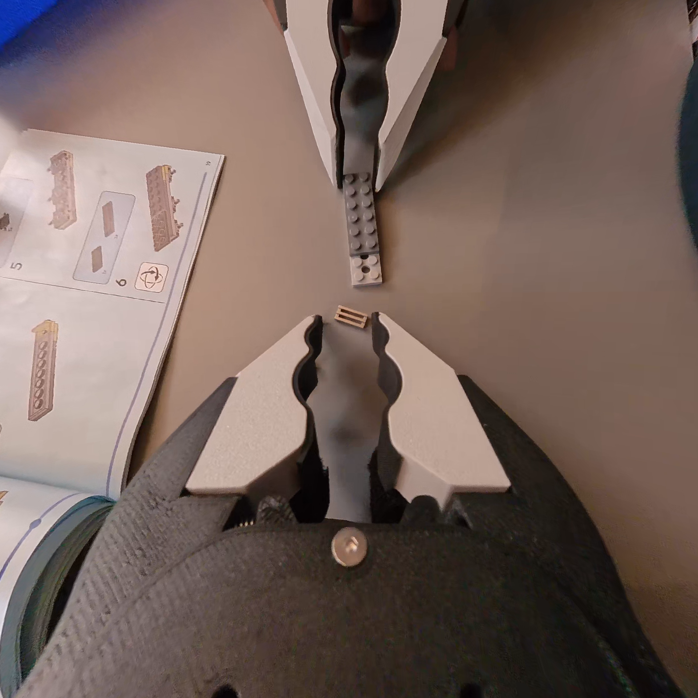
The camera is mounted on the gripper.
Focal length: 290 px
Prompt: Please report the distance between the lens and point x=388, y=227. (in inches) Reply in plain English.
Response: Looking through the camera, point x=388, y=227 is about 6.5 inches away.

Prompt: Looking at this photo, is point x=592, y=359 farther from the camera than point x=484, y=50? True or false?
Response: false

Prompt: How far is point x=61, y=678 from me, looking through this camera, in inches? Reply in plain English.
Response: The camera is separated from point x=61, y=678 by 1.6 inches.

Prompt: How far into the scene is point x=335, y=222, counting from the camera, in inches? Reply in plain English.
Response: Point x=335, y=222 sits 6.5 inches from the camera.

